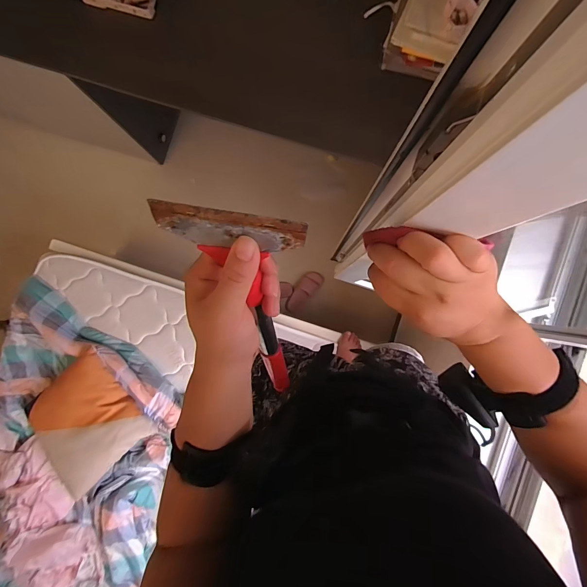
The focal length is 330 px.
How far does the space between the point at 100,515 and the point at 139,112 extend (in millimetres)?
1681

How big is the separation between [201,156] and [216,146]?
10.5cm

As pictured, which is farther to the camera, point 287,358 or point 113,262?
point 113,262

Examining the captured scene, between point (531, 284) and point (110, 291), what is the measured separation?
1473 mm

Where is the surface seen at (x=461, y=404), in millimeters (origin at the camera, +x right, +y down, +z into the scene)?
(178, 117, 348)

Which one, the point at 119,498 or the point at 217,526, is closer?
the point at 217,526

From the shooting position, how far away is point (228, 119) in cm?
167.6

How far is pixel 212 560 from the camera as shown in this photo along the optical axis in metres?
0.27

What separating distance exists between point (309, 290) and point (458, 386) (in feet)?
4.76

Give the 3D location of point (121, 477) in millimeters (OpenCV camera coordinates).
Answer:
(-658, 705, 1261)

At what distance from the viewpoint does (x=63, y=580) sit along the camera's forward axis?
4.175 ft

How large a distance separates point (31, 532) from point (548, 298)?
1.96m

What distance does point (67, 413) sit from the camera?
124.2 cm

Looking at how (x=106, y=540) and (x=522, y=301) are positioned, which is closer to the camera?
(x=522, y=301)

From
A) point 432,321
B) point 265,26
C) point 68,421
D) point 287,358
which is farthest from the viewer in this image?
point 265,26

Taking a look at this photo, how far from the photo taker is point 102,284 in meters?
1.34

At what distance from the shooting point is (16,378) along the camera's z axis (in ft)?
4.25

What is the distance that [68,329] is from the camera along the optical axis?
4.270 ft

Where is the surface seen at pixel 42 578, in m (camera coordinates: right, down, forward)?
(-0.954, 1.084, 1.255)

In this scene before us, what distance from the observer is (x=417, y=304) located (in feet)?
0.84

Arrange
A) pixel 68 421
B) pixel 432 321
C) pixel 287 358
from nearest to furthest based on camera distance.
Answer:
1. pixel 432 321
2. pixel 287 358
3. pixel 68 421

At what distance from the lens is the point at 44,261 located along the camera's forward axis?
4.227 feet

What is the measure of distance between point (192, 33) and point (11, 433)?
1.78 m
